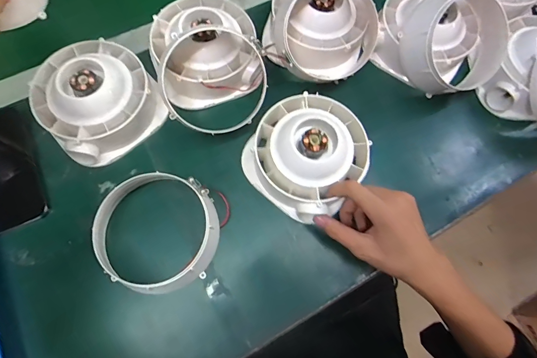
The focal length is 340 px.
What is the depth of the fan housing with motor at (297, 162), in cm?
39.6
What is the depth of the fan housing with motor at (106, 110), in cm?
40.8
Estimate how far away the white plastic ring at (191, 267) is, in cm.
36.4
